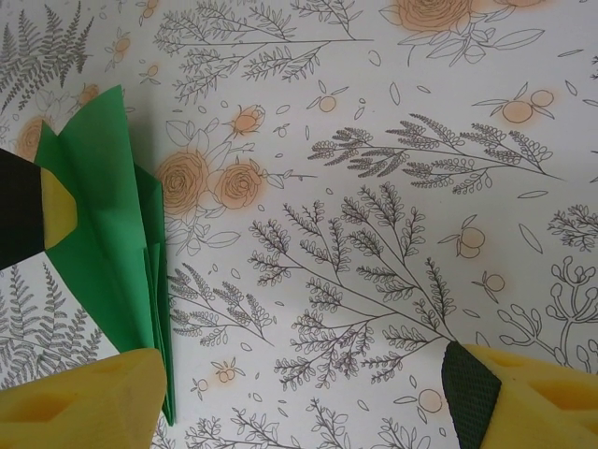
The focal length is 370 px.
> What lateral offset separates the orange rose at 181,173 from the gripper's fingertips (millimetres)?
72 to the left
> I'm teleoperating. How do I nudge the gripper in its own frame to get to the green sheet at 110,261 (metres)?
0.113 to the left; 0.039 down; 0.116 forward
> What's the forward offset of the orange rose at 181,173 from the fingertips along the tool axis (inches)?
5.6
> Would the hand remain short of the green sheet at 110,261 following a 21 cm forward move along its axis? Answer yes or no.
no
